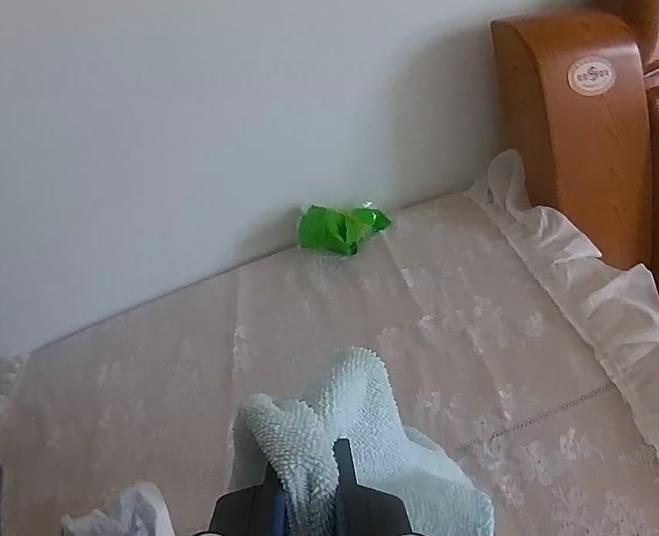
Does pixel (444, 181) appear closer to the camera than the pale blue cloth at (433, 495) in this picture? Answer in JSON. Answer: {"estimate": false}
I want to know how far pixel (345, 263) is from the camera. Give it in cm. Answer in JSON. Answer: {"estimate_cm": 47.4}
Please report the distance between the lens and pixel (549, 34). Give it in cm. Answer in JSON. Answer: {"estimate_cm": 36.3}
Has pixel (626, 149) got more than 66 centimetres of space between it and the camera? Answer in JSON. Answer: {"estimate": false}
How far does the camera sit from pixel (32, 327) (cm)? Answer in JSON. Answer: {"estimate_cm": 51.0}
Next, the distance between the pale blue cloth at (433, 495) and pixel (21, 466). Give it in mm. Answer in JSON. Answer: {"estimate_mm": 433}
